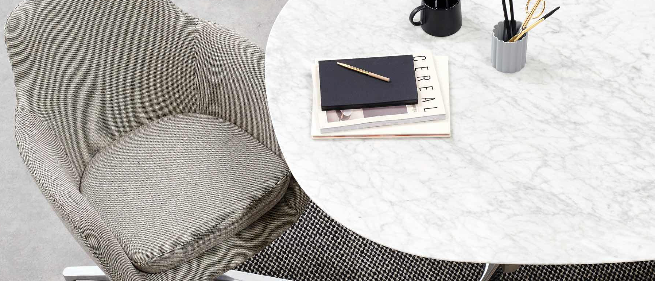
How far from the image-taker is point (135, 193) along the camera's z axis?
1850 millimetres

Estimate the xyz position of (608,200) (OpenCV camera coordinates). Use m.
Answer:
(0.49, 0.11, 1.39)

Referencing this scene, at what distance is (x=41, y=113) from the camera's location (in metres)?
1.79

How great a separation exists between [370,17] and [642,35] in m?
0.58

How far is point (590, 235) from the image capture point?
1.34m

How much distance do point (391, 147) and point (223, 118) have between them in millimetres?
621

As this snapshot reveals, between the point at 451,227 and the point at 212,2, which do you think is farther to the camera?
the point at 212,2

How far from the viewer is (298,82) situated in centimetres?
166

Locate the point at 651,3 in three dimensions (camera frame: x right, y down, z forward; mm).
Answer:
(712, -301, 1744)

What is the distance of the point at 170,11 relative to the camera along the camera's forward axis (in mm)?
1924

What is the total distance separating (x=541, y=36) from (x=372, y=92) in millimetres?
406

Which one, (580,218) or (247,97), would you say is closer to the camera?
(580,218)

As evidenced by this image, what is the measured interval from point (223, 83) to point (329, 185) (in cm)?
57

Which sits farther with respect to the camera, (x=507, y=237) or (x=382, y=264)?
(x=382, y=264)

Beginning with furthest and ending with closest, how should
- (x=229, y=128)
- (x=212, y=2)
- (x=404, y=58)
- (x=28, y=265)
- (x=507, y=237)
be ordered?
(x=212, y=2)
(x=28, y=265)
(x=229, y=128)
(x=404, y=58)
(x=507, y=237)

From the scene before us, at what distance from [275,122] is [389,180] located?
27cm

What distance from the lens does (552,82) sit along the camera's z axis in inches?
63.1

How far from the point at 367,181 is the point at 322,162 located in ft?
0.32

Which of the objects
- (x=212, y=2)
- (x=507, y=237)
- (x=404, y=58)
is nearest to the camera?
(x=507, y=237)

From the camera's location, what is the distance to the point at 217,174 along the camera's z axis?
1863 mm

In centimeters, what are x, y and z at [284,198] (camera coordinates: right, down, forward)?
(-10, 13, 186)

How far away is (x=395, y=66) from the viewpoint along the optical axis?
1632mm

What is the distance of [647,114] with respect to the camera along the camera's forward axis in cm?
152
